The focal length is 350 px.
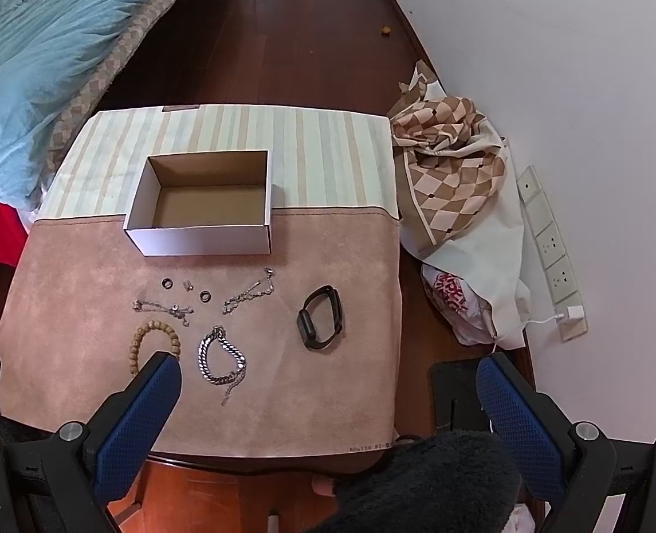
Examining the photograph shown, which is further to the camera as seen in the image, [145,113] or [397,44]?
[397,44]

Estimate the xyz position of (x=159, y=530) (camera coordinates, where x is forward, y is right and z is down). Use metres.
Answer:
(0.596, -0.401, 0.638)

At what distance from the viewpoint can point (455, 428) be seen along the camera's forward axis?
0.763 meters

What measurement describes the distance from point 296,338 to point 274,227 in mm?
156

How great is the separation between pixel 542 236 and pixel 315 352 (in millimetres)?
665

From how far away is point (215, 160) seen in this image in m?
0.449

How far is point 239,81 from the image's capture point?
128.7 cm

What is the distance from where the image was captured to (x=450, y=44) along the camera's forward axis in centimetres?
113.9

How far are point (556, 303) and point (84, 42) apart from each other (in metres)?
1.248

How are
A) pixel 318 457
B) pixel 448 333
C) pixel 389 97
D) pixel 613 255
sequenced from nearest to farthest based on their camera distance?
pixel 318 457
pixel 613 255
pixel 448 333
pixel 389 97

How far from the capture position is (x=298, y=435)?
363 mm

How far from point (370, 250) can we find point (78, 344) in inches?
16.42

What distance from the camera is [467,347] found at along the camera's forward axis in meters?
0.879

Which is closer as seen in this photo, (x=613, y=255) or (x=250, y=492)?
(x=613, y=255)

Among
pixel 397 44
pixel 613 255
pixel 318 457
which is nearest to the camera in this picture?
pixel 318 457

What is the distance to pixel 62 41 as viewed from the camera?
490mm

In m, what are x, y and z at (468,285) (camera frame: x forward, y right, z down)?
(0.741, 0.312, 0.044)

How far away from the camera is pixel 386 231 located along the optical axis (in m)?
0.492

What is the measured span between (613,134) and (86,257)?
3.105 feet

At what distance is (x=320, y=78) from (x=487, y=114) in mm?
721

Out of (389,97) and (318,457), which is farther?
(389,97)

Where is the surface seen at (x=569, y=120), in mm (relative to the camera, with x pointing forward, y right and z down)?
(608, 545, -322)

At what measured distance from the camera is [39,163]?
475mm
